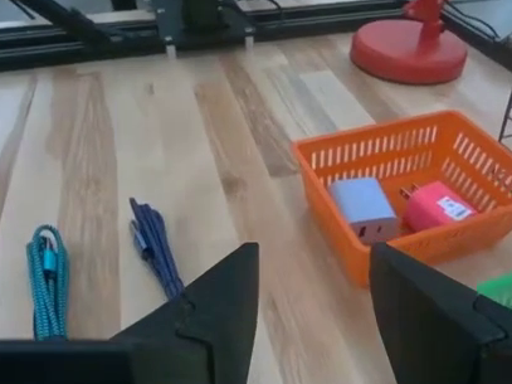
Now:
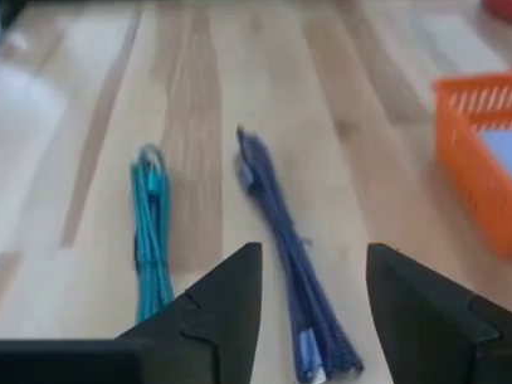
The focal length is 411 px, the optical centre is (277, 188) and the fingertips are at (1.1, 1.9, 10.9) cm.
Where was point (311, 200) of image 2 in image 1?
[201, 259]
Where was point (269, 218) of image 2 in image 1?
[162, 281]
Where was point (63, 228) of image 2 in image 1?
out of view
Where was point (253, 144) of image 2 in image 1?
[145, 210]
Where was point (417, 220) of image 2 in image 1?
[293, 265]
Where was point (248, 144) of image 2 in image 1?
[140, 210]
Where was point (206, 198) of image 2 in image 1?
[104, 268]
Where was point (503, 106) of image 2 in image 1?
[351, 157]
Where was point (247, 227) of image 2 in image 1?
[143, 291]
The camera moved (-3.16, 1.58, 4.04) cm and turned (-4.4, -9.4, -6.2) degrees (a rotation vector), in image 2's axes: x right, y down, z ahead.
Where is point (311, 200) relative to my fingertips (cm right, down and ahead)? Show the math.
Same point in image 1: (201, 259)
Lens distortion: small
Corrected for the turn = (201, 259) rotated by (4.4, 9.4, 6.2) degrees = (264, 221)
Parallax in x = 264 - 311 = -47 px
Pixels from centre = 264 - 277 = -13 px
Depth = (focal length * move right - pixels from centre * move ahead) / parallax = (411 * (-3.16) - (-13) * 4.04) / (-47) = (-1298.76 - (-52.52)) / (-47) = -1246.24 / (-47) = 26.5 cm
Right of the camera = (x - centre x) * depth / focal length = (311 - 277) * 26.5 / 411 = 2.2 cm
Down from the camera = (y - centre y) * depth / focal length = (200 - 188) * 26.5 / 411 = 0.8 cm
From the fingertips = (right, down, depth) - fingertips = (2.2, 0.8, 26.5) - (1.1, 1.9, 10.9) = (1.1, -1.1, 15.6) cm
Between the fingers? no
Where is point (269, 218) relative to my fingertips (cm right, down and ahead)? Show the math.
Same point in image 1: (162, 281)
Lens distortion: small
Corrected for the turn = (162, 281) rotated by (4.4, 9.4, 6.2) degrees = (226, 237)
Parallax in x = 226 - 269 = -43 px
Pixels from centre = 226 - 277 = -51 px
Depth = (focal length * move right - pixels from centre * move ahead) / parallax = (411 * (-3.16) - (-51) * 4.04) / (-43) = (-1298.76 - (-206.04)) / (-43) = -1092.72 / (-43) = 25.4 cm
Right of the camera = (x - centre x) * depth / focal length = (269 - 277) * 25.4 / 411 = -0.5 cm
Down from the camera = (y - centre y) * depth / focal length = (218 - 188) * 25.4 / 411 = 1.9 cm
From the fingertips = (right, down, depth) - fingertips = (-0.5, 1.9, 25.4) - (1.1, 1.9, 10.9) = (-1.6, 0.0, 14.5) cm
Between the fingers? no
